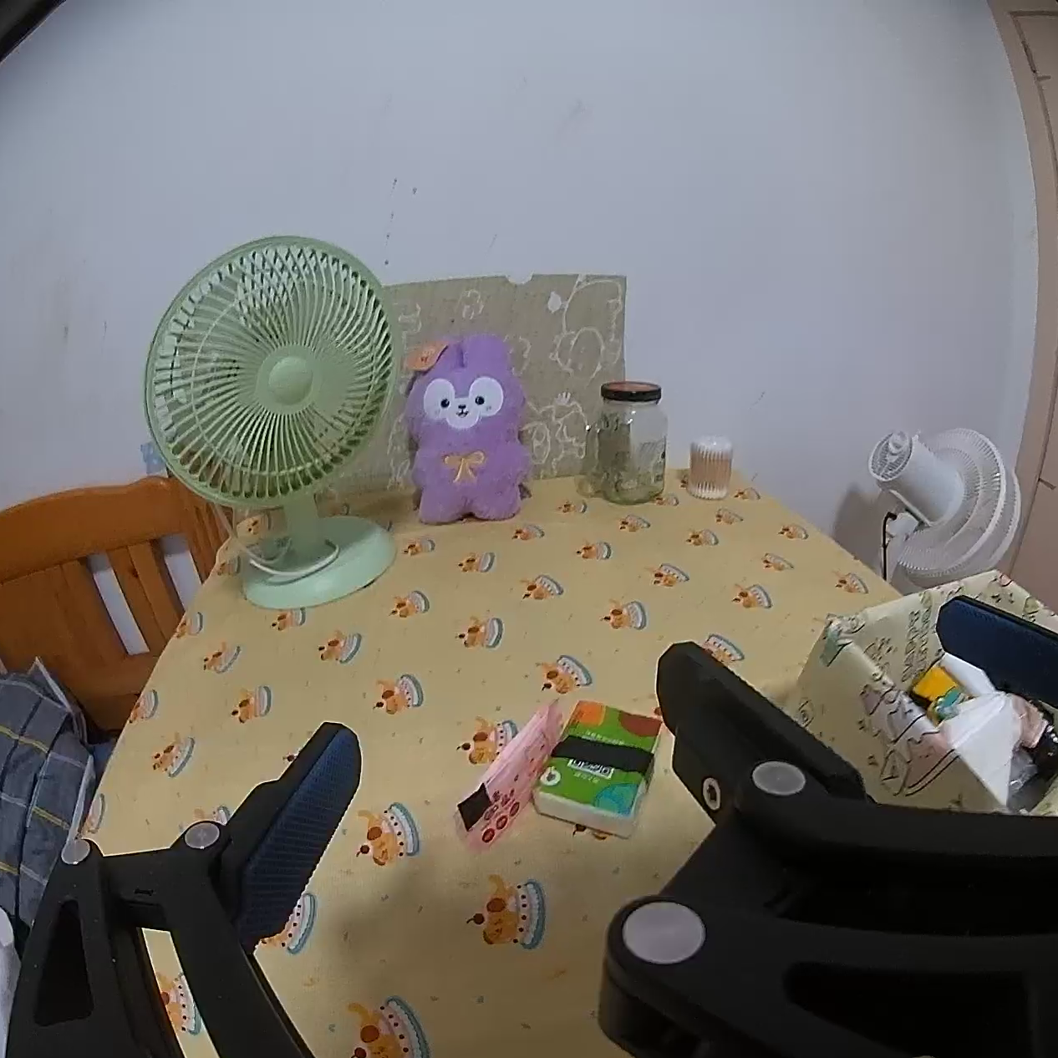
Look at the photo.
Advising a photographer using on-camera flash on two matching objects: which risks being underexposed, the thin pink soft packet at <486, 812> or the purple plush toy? The purple plush toy
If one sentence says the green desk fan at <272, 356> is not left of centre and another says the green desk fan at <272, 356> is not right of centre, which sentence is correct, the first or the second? The second
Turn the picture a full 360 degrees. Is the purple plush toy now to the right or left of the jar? Left
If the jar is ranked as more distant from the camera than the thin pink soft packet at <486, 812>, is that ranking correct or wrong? Correct
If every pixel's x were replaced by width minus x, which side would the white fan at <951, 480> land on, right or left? Left
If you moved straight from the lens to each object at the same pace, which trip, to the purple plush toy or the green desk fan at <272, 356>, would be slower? The purple plush toy
